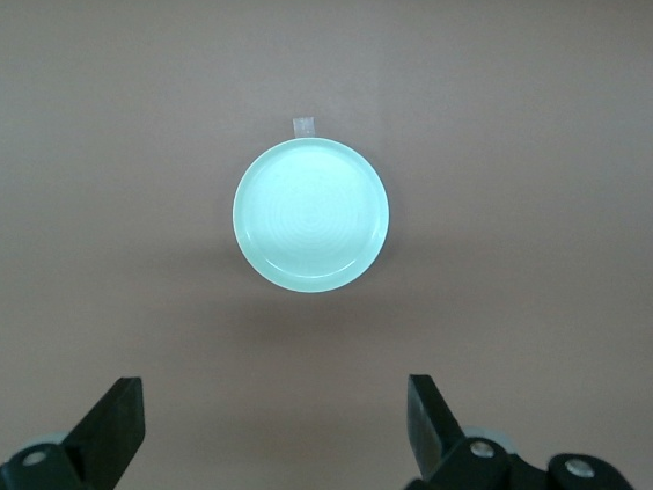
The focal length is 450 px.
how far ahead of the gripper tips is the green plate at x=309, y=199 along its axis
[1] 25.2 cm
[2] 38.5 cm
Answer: [2]
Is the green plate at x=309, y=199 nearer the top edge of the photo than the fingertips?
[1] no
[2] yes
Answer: [2]
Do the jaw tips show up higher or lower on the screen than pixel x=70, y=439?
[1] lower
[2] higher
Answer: [2]
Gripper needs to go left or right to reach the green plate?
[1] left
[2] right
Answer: [2]
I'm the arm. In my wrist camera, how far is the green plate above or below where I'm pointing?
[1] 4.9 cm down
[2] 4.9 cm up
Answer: [2]
